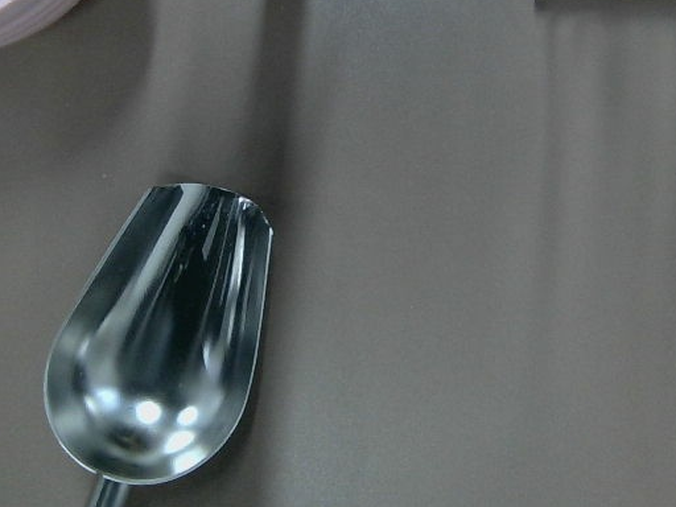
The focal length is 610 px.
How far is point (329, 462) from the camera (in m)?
0.329
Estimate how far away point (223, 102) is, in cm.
34.3
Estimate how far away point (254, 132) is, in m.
0.342
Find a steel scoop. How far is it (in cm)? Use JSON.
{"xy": [149, 367], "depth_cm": 30.4}
